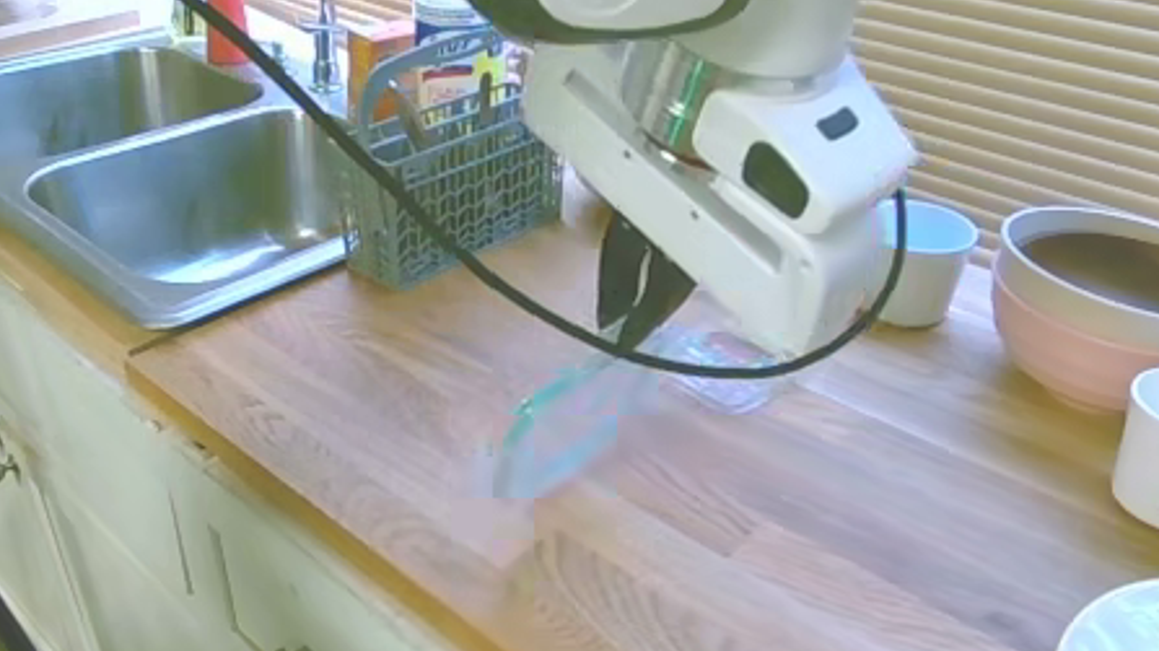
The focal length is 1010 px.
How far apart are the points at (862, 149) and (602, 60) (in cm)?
12.7
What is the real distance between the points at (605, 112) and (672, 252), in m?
0.074
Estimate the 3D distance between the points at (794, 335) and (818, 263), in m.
0.045
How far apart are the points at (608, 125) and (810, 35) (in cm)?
12.5
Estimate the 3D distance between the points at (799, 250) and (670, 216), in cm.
7.9
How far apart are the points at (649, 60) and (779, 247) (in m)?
0.097
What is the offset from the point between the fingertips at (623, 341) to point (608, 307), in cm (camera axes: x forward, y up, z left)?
-2.2, 1.9, 1.0
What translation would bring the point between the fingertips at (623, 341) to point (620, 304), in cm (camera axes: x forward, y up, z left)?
-3.2, 2.1, 0.4
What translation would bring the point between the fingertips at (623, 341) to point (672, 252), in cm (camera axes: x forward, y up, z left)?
-9.3, 4.6, -1.5
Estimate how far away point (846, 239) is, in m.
0.406
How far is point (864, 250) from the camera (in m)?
0.413
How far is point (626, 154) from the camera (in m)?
0.475
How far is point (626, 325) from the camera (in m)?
0.543
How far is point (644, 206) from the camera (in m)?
0.480
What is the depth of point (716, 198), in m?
0.444
